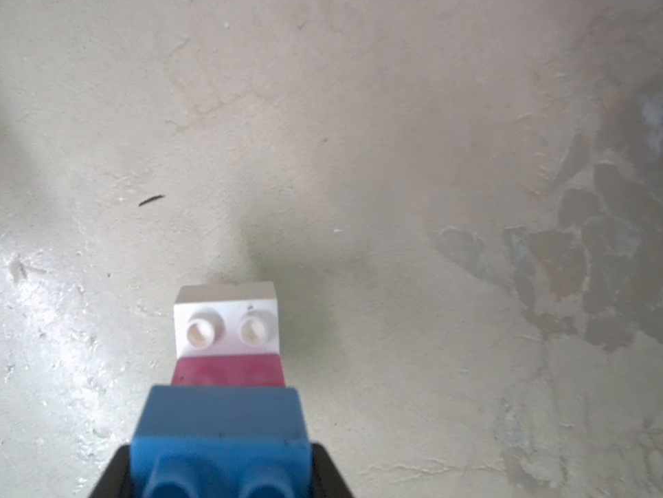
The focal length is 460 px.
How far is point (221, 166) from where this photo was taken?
7.39 inches

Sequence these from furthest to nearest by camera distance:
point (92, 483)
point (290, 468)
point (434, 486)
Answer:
point (434, 486), point (92, 483), point (290, 468)

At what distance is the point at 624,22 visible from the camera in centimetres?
21.3

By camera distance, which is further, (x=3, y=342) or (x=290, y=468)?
(x=3, y=342)

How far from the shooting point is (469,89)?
204mm

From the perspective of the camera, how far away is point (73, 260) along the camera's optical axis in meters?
0.18

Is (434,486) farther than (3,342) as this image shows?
Yes

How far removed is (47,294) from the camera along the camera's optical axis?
18.1 cm

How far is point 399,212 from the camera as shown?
0.680 feet

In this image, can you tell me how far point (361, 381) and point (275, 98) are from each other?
0.12 metres

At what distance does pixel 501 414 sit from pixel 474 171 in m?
0.10

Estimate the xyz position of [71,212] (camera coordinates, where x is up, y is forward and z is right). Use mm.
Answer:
(14, 177, -110)

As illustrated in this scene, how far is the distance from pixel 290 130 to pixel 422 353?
10.6cm

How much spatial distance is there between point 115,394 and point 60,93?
0.12m

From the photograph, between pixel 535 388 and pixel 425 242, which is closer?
pixel 425 242

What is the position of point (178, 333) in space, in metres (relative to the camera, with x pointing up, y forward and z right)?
(-0.025, 0.143, -0.049)

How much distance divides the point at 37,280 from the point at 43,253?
0.47 inches

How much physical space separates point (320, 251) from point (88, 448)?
0.13 meters

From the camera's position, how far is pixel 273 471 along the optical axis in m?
0.08

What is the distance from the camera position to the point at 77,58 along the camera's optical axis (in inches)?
6.57

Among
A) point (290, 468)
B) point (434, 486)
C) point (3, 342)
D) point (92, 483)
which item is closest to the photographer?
point (290, 468)

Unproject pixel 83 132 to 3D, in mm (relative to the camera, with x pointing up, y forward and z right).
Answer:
(45, 173, -102)

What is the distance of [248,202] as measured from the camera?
19.3 centimetres
